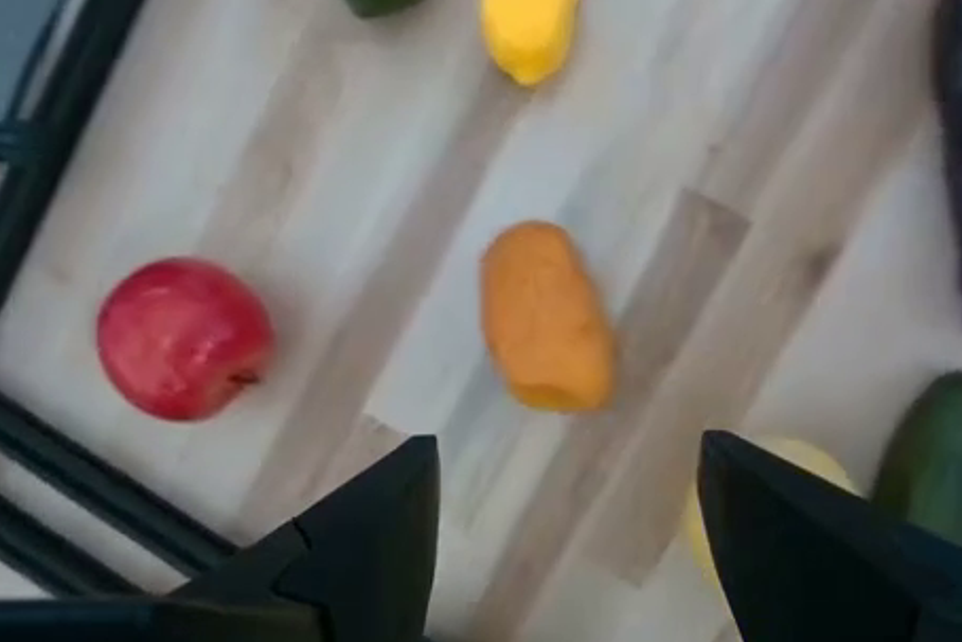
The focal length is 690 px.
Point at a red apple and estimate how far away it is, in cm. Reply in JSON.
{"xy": [185, 327], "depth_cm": 32.0}
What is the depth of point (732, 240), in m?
0.345
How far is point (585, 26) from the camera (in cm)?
35.5
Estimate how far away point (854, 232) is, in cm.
33.5
